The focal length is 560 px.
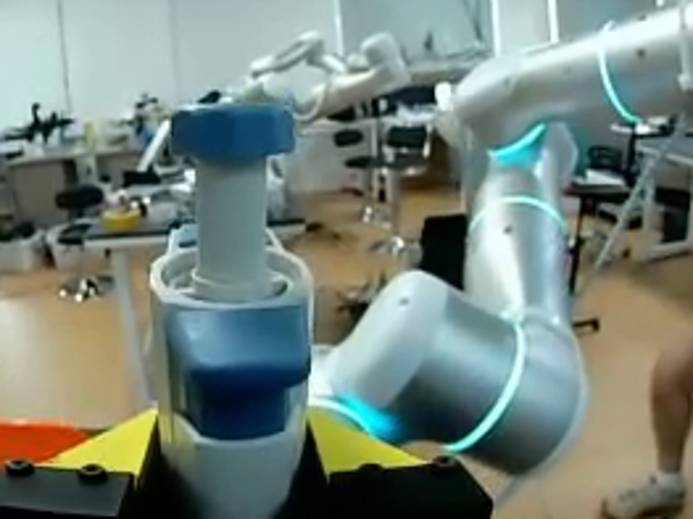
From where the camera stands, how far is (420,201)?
4.818 m

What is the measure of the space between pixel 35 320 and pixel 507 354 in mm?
2889

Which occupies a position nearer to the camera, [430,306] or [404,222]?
[430,306]

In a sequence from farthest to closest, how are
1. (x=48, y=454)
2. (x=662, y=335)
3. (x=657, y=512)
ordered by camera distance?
(x=662, y=335), (x=657, y=512), (x=48, y=454)

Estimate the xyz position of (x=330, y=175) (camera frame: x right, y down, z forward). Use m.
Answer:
(-0.140, -0.779, 5.175)

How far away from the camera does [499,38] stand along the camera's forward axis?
531.9 cm

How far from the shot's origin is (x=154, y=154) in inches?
88.98

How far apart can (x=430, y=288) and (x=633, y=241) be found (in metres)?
3.884

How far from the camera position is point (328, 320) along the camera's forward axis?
2.777 meters

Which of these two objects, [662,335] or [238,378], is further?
[662,335]

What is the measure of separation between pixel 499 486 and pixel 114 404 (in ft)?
4.729

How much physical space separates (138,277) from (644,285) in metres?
3.032

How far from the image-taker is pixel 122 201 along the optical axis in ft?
6.099

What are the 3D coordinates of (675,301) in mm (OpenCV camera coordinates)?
(1881, 274, 2773)

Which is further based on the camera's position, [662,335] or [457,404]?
[662,335]

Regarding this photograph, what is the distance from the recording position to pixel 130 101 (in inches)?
181.11

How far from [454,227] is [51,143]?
319.3 cm

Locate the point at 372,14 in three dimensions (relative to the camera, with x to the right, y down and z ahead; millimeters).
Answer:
(320, -2286, 4944)

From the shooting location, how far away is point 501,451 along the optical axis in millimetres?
357

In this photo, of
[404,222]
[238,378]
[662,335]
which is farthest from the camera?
[404,222]

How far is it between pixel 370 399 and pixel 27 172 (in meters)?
3.920

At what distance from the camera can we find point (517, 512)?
150.3cm

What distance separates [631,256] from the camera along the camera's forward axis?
343.0 cm
